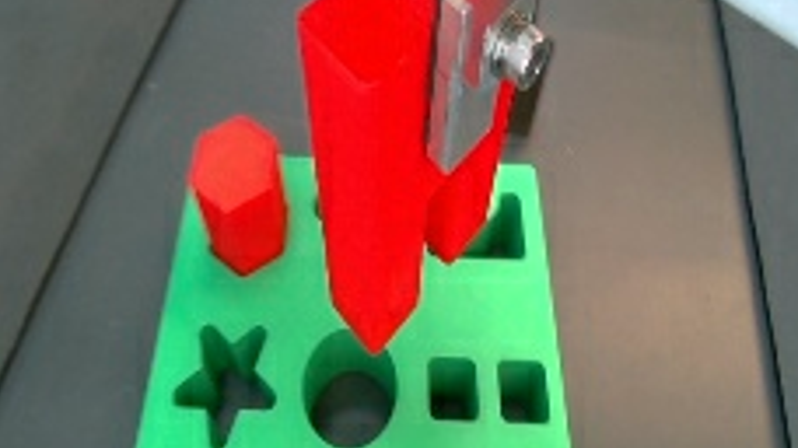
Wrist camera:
For my lab report, what is the width of the short red hexagonal peg, in centimeters? A rough figure will do. Don't use digits.
Answer: five centimetres
